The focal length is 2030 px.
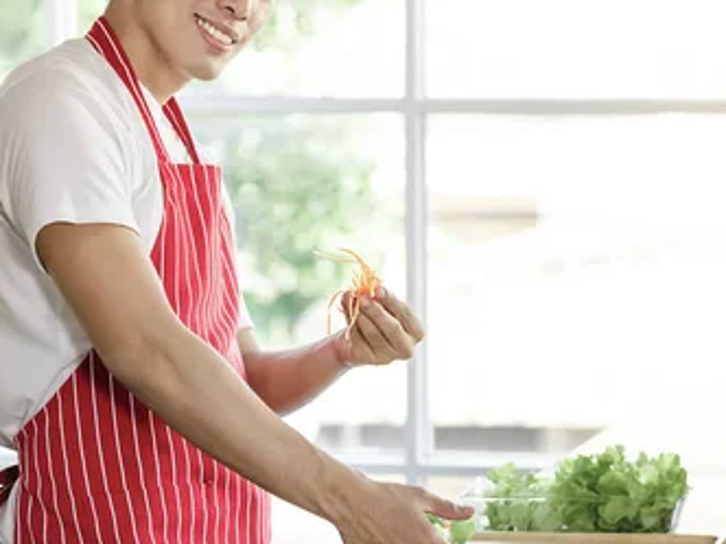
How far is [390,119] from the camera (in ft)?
19.1

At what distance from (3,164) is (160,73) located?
29cm

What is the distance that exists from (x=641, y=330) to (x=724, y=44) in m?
0.85

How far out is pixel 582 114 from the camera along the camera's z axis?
5725 millimetres

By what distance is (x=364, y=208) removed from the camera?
19.3ft

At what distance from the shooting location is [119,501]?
2212 millimetres

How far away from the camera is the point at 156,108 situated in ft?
7.72

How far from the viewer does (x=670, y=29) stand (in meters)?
5.65

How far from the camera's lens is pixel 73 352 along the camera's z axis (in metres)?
2.21

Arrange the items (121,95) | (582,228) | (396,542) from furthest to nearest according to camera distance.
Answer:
(582,228) → (121,95) → (396,542)

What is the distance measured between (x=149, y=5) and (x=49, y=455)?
52 cm

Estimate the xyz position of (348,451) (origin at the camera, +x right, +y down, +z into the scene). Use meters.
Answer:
(-0.04, 0.53, 6.00)

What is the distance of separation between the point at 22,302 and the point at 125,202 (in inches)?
7.8

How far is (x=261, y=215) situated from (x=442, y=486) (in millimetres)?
949

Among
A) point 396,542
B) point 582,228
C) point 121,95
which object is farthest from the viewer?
point 582,228

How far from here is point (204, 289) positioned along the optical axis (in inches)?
92.6

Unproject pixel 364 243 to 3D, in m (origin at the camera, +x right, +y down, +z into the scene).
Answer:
(0.00, -0.08, 5.91)

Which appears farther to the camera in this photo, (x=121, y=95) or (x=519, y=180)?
(x=519, y=180)

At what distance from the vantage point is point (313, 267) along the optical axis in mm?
5944

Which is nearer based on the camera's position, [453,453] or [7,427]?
[7,427]

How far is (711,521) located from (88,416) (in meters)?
0.92

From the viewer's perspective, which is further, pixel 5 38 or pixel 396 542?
pixel 5 38

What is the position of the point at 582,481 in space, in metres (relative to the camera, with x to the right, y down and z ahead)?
(0.27, 0.25, 2.45)
